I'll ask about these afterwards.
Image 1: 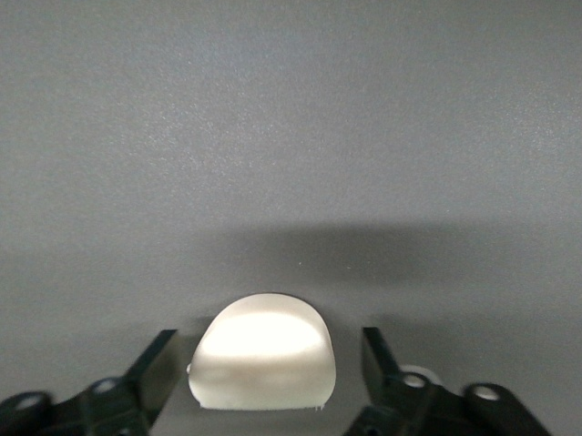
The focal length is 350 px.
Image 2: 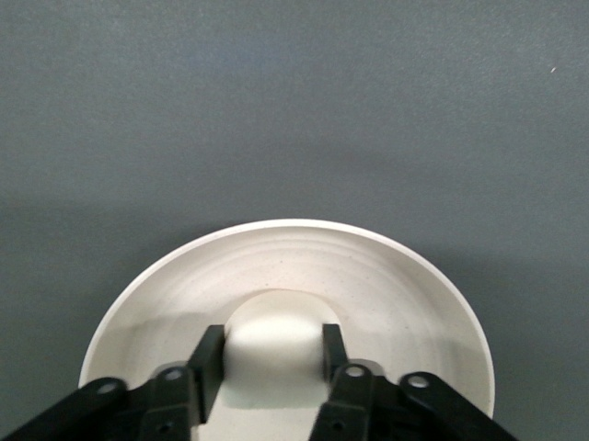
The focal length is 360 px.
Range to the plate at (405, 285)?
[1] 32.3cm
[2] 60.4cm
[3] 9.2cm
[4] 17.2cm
4
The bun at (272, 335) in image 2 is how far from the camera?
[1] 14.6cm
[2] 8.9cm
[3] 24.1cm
1
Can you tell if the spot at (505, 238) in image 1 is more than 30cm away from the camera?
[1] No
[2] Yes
1
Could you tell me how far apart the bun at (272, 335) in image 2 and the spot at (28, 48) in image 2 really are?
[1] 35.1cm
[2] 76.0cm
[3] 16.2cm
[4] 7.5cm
3
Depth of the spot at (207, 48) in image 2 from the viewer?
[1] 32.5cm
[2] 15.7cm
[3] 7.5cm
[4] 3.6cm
2
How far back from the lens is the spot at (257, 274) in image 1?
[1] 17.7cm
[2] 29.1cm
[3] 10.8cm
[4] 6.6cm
1
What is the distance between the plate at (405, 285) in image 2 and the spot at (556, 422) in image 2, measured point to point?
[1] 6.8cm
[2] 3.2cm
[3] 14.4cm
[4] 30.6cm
3
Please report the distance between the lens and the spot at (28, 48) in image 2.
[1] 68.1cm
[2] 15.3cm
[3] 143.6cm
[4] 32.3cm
2
